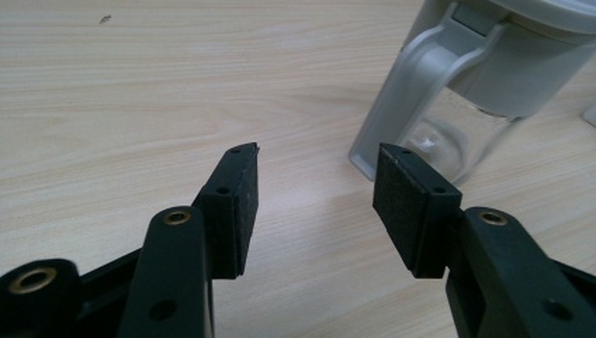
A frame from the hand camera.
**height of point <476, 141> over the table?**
Its height is 4.5 centimeters.

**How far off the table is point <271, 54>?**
It's 0.0 centimeters up.

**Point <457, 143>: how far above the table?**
Its height is 3.8 centimeters.

